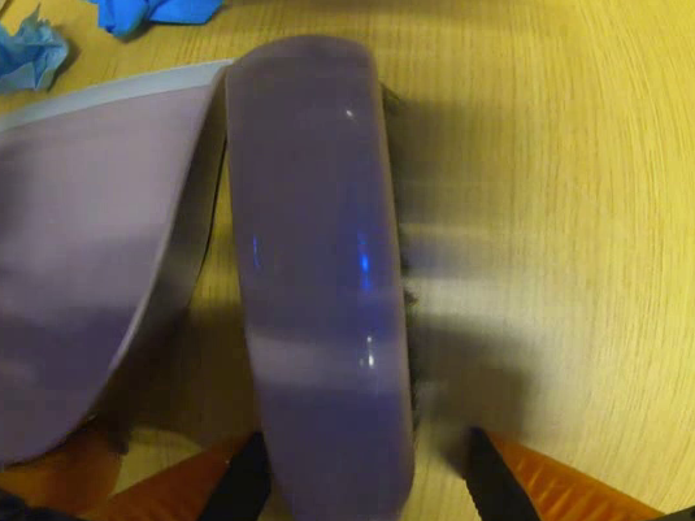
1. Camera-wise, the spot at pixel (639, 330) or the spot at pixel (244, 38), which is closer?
The spot at pixel (639, 330) is closer.
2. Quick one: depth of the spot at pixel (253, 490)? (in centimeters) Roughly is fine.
It's about 10 cm away.
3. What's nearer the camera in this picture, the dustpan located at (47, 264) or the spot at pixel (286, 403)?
The spot at pixel (286, 403) is the nearer one.
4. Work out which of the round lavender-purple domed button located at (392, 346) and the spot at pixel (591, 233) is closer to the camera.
No round lavender-purple domed button in view, so I can't say.
